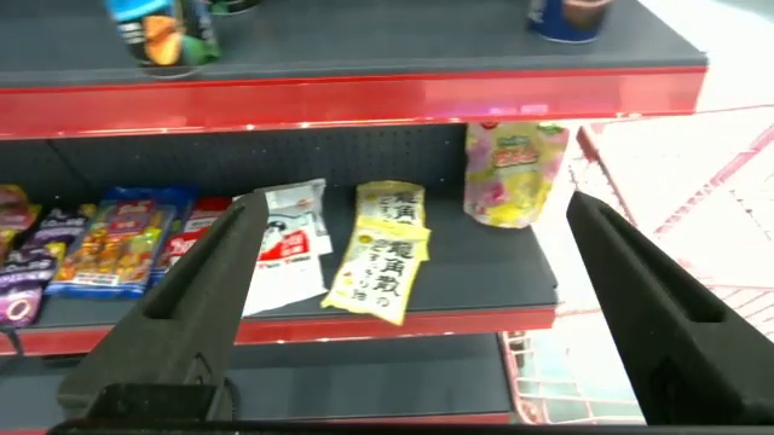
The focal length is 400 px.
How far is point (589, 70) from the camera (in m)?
0.325
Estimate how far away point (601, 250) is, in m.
0.108
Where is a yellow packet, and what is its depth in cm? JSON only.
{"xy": [386, 253], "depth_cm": 68.5}
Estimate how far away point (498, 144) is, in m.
0.677
